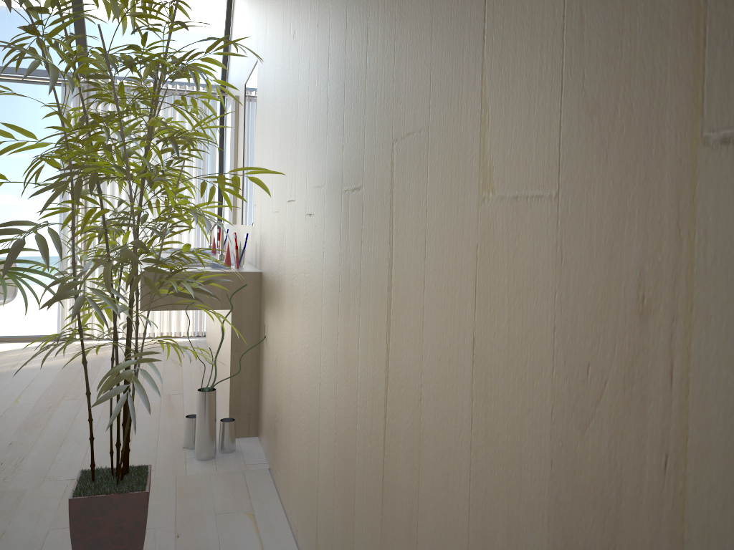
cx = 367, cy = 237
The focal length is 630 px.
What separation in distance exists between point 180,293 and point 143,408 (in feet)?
6.16

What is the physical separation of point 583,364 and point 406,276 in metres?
0.50

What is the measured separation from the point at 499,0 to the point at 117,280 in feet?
5.14

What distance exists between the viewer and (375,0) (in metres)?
1.31

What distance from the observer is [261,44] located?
3.14 meters

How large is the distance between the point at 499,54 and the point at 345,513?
1.11 metres

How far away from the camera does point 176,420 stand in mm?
3173

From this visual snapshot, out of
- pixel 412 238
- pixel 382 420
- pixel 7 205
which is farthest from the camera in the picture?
pixel 7 205

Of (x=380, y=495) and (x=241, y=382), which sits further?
(x=241, y=382)

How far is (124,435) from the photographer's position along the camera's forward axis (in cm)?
181

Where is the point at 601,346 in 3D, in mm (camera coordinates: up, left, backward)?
(-104, -221, -597)

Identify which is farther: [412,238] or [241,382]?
[241,382]

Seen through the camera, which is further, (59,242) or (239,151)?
(239,151)

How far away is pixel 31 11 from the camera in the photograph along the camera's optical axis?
5.07 feet

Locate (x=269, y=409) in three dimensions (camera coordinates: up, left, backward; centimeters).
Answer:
(-71, 40, -262)

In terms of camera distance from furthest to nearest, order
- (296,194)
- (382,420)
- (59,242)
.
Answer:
(296,194) → (59,242) → (382,420)

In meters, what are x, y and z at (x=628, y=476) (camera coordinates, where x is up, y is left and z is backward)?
(-0.21, -0.23, -0.56)

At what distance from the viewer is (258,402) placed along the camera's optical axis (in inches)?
117

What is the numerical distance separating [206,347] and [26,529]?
2956 millimetres

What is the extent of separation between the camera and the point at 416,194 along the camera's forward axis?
1.07m

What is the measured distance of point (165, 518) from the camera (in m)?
2.14

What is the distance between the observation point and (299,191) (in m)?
2.08

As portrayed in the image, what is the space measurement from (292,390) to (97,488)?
2.14ft
